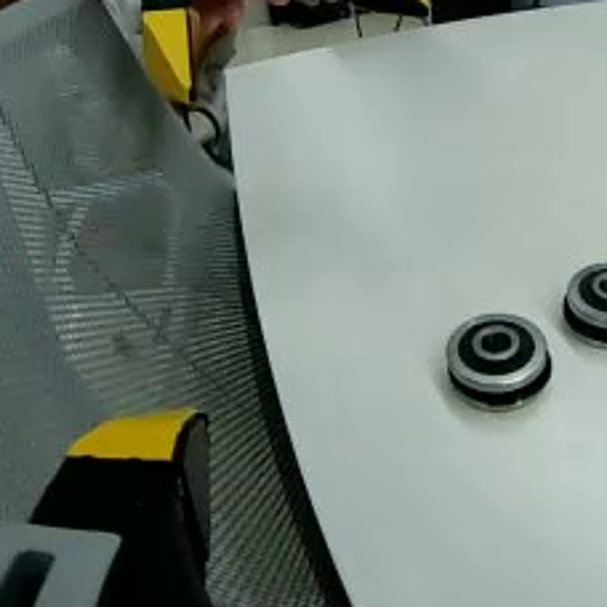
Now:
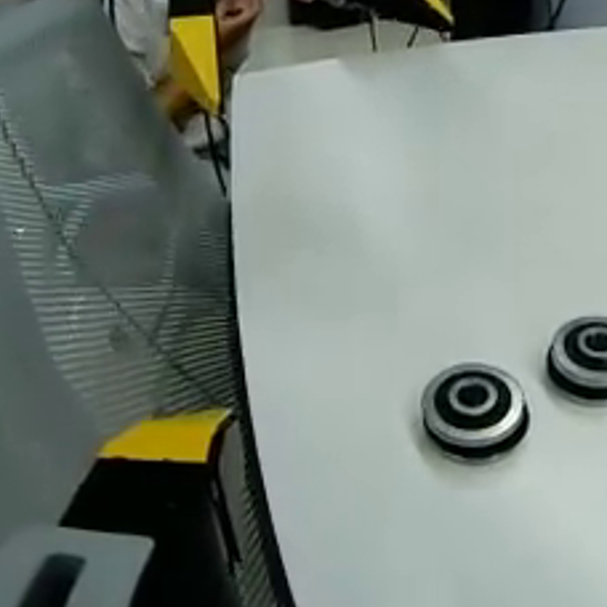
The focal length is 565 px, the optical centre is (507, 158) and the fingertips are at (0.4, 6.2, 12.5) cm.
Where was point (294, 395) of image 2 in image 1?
[319, 354]
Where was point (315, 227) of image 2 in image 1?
[315, 200]
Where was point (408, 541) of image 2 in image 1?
[442, 489]
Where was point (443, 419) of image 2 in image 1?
[468, 366]
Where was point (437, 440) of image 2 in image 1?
[463, 388]
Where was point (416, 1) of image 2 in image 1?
out of view
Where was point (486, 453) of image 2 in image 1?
[511, 399]
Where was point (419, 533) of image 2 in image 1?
[452, 481]
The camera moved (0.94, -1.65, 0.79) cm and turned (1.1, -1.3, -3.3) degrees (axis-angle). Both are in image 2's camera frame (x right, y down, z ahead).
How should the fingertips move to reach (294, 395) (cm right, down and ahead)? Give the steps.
In image 1: (319, 354)
Lens distortion: too large to triangulate
Estimated depth ≈ 23.0 cm
Right of the camera ≈ -9.8 cm
Down from the camera ≈ 10.9 cm
Offset = (right, down, depth) - fingertips = (-9.8, 10.9, 23.0) - (0.4, 6.2, 12.5) = (-10.2, 4.7, 10.5) cm
Is that point where the fingertips would close? no
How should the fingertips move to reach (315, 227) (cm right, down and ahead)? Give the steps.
In image 1: (315, 200)
Lens distortion: small
Without the rotation = (315, 200) rotated by (-1.1, 1.3, 3.3) degrees = (327, 200)
Shift in y = 200 - 227 = -27 px
Pixels from centre = 200 - 158 = 42 px
Depth = (focal length × move down - pixels from centre × move ahead) / shift = (565 × (-1.65) - 42 × 0.79) / (-27) = (-932.25 - 33.18) / (-27) = -965.43 / (-27) = 35.8 cm
Right of the camera ≈ -12.7 cm
Down from the camera ≈ 4.6 cm
Offset = (right, down, depth) - fingertips = (-12.7, 4.6, 35.8) - (0.4, 6.2, 12.5) = (-13.1, -1.6, 23.3) cm
Is that point where the fingertips would close? no
